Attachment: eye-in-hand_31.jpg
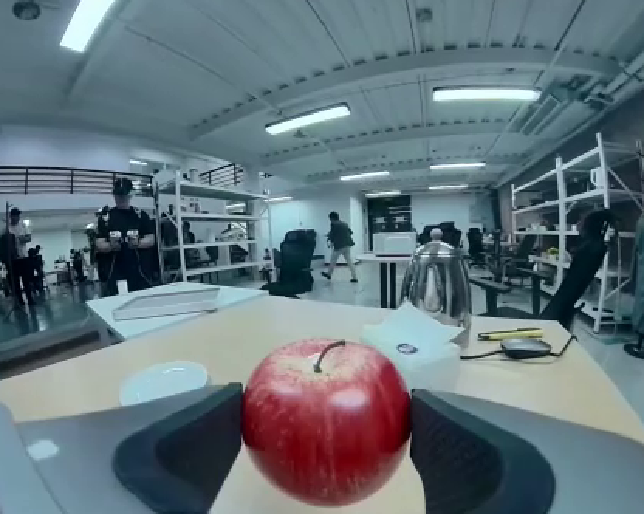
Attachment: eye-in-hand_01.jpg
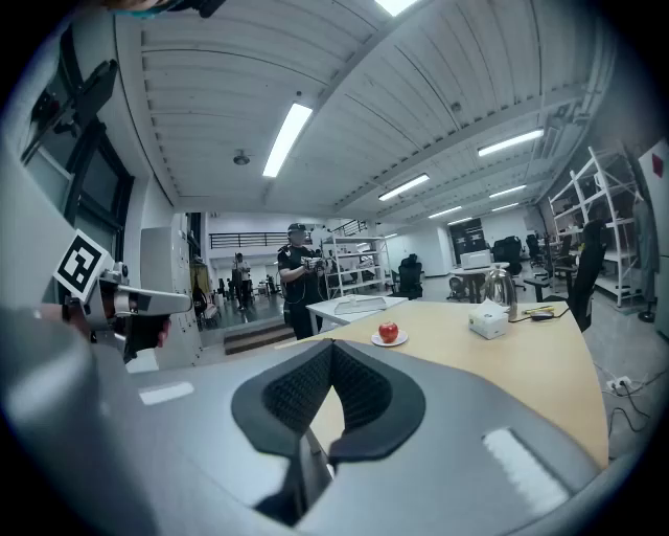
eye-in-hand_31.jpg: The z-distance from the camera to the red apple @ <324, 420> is 0.2 feet.
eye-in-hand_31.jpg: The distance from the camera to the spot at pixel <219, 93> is 8.1 feet.
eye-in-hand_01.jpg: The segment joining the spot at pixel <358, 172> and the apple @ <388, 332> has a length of 9.9 feet.
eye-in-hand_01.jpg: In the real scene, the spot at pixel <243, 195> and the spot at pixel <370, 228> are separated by 12.5 feet, point to point.
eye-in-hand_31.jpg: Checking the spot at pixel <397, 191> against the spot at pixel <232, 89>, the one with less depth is the spot at pixel <232, 89>.
